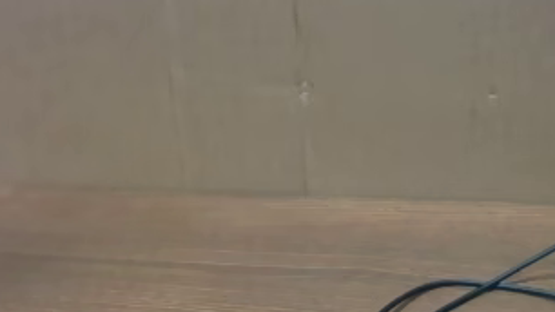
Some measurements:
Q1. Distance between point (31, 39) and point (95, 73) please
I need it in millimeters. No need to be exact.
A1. 82

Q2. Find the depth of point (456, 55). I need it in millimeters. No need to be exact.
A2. 575

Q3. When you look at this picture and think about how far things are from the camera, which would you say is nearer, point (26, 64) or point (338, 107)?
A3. point (338, 107)

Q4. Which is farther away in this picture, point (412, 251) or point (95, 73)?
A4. point (95, 73)

